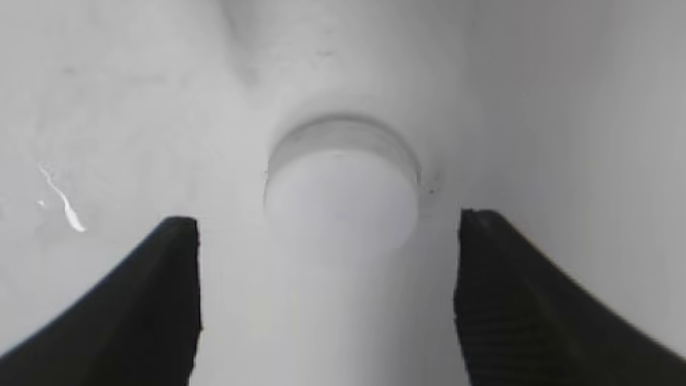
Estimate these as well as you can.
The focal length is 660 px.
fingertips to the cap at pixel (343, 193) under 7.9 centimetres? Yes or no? yes
